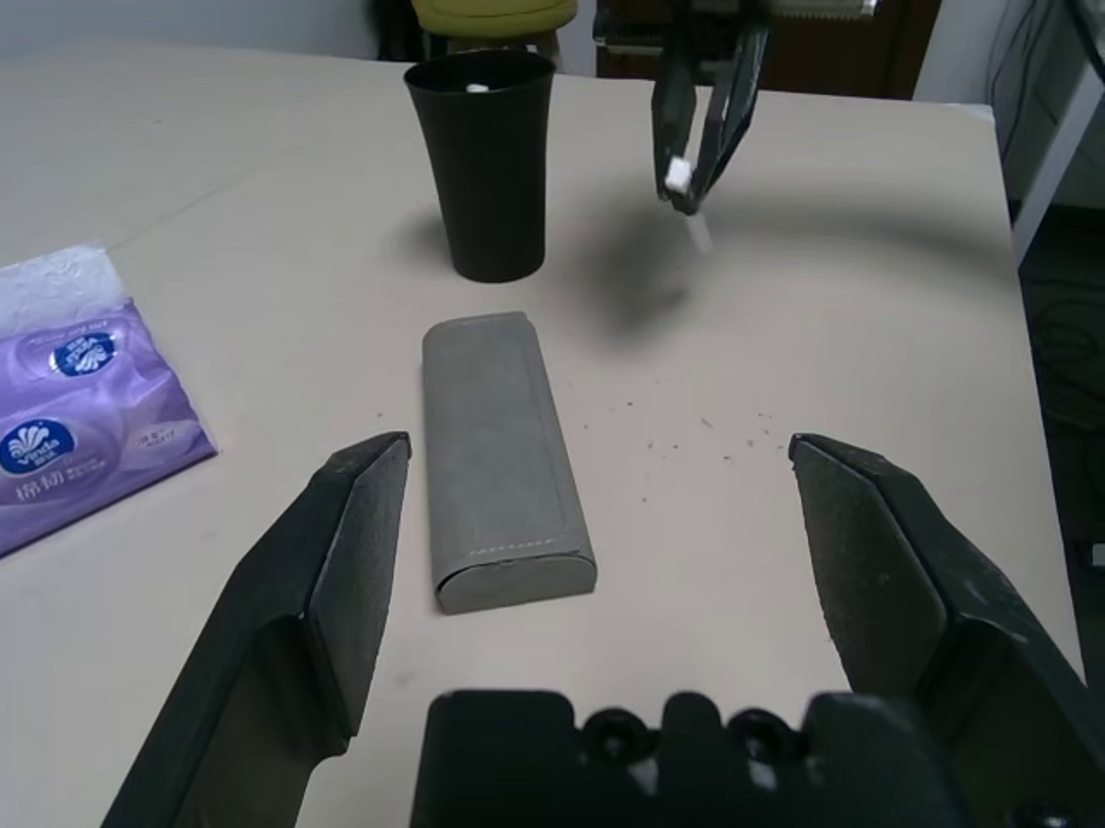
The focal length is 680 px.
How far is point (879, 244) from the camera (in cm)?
42.7
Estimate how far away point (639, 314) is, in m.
0.38
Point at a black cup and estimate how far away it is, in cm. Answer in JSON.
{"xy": [480, 163], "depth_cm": 35.9}
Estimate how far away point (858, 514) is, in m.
0.10
